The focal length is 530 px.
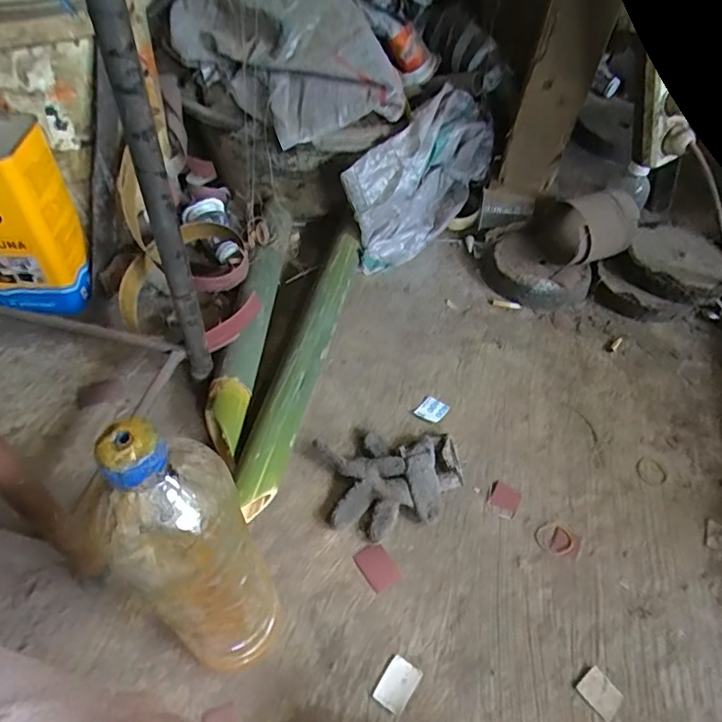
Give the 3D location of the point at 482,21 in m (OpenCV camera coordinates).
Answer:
(0.205, -0.571, 0.889)

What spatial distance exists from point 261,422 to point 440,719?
1.098 ft

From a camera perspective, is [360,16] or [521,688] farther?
[360,16]

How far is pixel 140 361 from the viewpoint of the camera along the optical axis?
70.9 cm

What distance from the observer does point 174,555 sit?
29.7cm

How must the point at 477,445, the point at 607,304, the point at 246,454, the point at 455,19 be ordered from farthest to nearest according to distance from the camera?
the point at 455,19
the point at 607,304
the point at 477,445
the point at 246,454

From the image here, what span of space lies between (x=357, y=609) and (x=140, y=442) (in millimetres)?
350

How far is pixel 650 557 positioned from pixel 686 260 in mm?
503

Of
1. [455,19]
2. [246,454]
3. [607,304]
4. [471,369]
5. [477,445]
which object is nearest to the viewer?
[246,454]

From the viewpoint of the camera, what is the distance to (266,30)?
2.619 feet

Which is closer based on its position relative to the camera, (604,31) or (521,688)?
(521,688)

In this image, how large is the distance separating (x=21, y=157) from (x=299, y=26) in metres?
0.417

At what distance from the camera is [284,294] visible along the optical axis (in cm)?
78.2

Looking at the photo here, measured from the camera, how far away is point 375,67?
71.6cm

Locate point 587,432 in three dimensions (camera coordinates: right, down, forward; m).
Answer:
(0.289, 0.092, 0.676)

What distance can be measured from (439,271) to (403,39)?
0.387 meters

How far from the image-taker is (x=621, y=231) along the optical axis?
2.618ft

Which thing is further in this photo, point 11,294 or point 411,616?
point 11,294

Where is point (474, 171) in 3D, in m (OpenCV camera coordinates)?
(0.200, -0.335, 0.932)

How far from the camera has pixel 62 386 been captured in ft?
2.237

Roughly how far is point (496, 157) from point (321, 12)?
39.2 centimetres

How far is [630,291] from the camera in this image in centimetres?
82.0

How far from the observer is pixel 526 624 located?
523 millimetres
